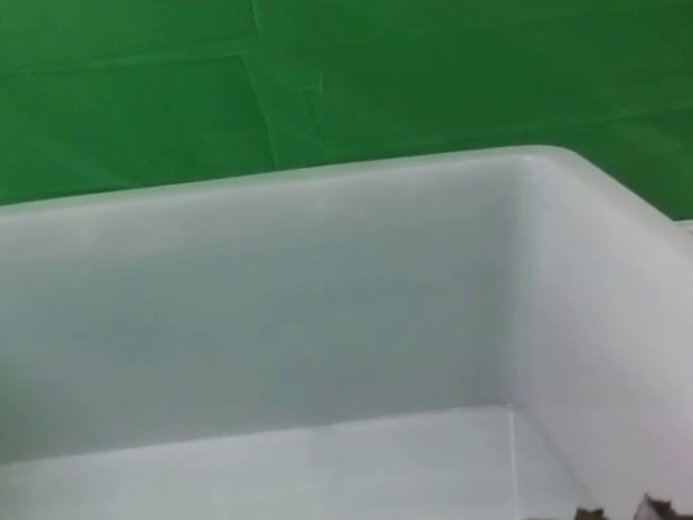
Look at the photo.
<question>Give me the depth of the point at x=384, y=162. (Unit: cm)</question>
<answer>63.4 centimeters</answer>
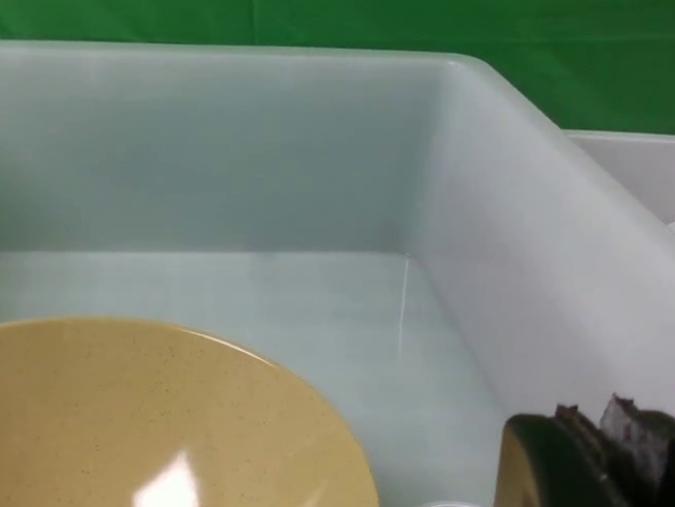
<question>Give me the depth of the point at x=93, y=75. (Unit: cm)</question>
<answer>57.5 centimeters</answer>
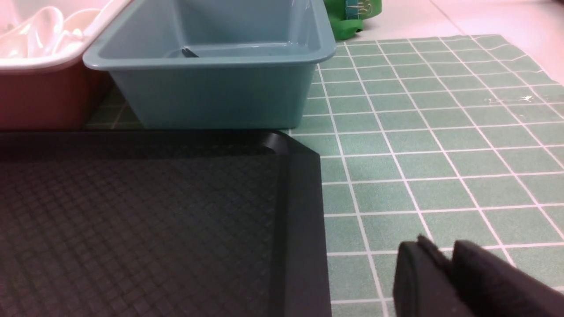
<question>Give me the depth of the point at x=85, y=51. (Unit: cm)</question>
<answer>37.7 centimeters</answer>
